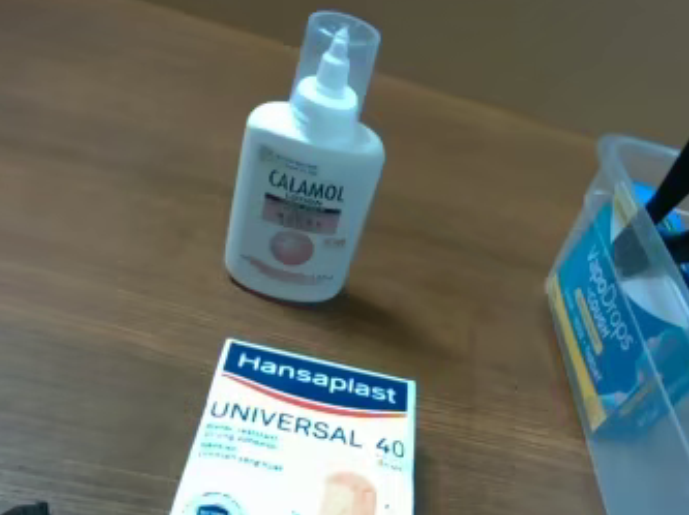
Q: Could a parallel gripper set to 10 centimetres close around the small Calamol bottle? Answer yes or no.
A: yes
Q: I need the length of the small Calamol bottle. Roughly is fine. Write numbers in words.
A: fourteen centimetres
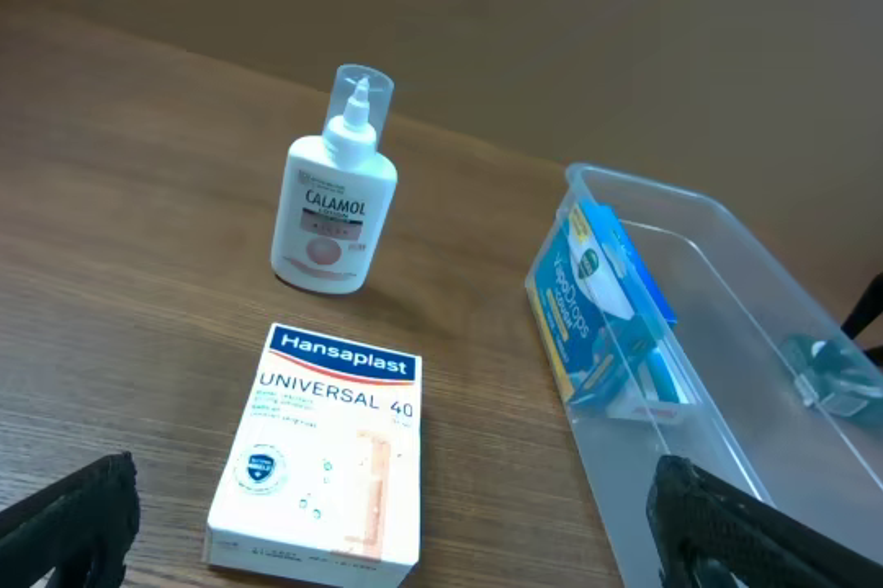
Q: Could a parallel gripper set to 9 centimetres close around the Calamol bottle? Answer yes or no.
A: yes
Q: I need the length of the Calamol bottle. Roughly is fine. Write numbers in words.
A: fourteen centimetres
